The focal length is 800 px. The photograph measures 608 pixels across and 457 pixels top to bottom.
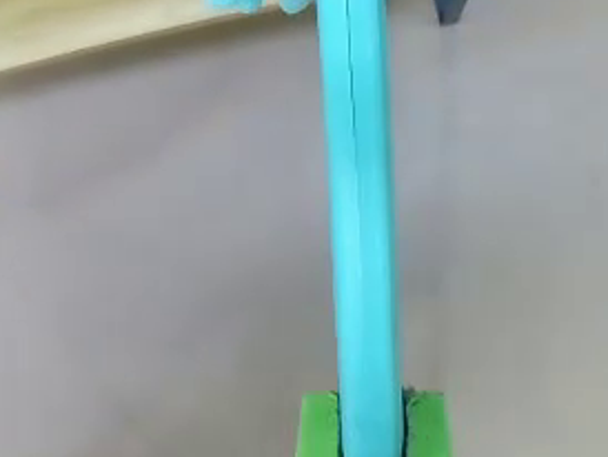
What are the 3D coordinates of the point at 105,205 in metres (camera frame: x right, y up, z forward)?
(-0.138, 0.016, 0.548)

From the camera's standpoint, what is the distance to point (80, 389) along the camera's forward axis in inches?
22.20

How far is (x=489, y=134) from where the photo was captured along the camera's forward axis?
512 mm

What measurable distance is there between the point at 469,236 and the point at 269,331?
14.8cm

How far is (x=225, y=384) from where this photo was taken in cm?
55.0

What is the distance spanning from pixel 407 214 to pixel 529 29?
146 millimetres

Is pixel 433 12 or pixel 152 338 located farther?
pixel 152 338

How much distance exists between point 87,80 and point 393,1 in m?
0.216

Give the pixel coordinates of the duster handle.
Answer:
[362,329]

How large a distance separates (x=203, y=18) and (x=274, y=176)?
181 millimetres

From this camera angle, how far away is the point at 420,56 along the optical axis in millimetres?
512

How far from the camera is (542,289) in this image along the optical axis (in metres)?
0.517

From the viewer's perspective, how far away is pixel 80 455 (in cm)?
57.0

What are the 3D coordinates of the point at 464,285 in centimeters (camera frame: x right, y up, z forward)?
(10.6, -3.8, 52.3)

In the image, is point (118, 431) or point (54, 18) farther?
point (118, 431)

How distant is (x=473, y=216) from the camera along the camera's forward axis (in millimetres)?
518

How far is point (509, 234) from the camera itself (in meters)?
0.516

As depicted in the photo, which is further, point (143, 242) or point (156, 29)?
point (143, 242)
